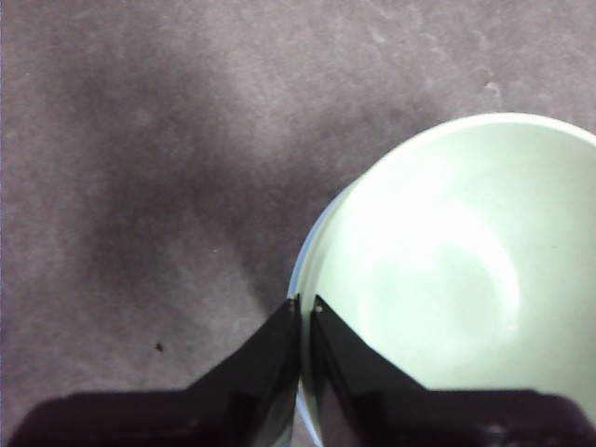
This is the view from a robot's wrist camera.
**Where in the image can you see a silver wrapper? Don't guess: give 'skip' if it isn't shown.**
skip

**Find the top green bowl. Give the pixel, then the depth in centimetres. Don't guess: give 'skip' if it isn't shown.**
(447,270), 16.8 cm

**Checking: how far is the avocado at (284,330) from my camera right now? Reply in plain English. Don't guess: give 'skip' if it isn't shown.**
skip

